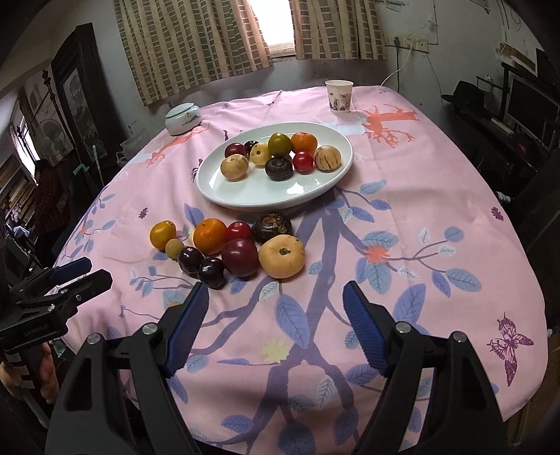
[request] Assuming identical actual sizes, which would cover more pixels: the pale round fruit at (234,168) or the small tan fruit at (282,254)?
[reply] the small tan fruit
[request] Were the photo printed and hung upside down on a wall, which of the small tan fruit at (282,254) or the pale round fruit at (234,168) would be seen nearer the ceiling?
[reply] the small tan fruit
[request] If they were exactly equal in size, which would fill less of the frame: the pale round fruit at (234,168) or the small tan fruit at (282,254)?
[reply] the pale round fruit
